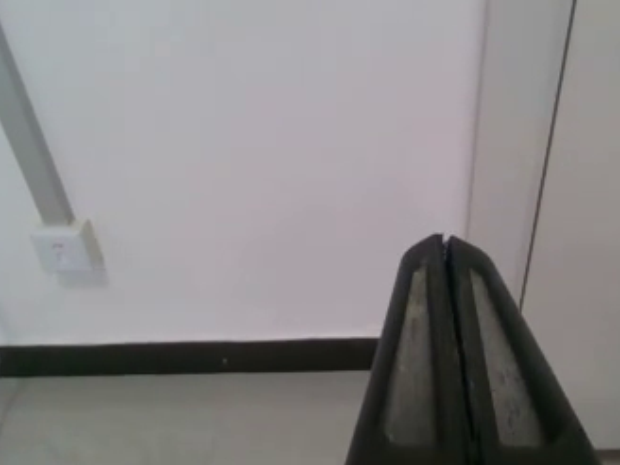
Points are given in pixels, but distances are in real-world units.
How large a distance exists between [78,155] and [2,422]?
43.7cm

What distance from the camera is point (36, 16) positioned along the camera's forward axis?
71.4 cm

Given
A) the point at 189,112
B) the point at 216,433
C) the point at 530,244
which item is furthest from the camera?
the point at 216,433

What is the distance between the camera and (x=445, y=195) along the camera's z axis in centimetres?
79.4

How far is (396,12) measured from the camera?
0.681 meters

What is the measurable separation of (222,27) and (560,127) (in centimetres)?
40.5

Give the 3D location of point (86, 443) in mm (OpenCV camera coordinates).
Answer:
(-320, 305, 910)

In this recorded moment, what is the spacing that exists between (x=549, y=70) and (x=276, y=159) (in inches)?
16.25

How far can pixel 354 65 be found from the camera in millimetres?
715

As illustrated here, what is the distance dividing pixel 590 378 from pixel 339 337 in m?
0.414

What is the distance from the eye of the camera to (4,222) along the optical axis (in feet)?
2.815

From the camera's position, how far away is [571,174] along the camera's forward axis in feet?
1.552

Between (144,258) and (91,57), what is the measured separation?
0.270 meters

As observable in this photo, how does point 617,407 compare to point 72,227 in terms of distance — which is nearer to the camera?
point 617,407

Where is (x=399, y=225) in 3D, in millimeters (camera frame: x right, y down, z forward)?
(121, -8, 824)

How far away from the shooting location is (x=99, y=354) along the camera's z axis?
97.1 cm

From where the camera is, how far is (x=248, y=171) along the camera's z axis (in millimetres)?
796

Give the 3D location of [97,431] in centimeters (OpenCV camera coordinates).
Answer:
(-30.8, 29.2, 92.2)

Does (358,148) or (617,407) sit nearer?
(617,407)

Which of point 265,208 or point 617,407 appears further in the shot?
point 265,208

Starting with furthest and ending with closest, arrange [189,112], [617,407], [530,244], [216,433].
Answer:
[216,433] → [189,112] → [617,407] → [530,244]

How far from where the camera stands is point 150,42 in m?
0.719

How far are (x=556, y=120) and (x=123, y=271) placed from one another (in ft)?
2.102
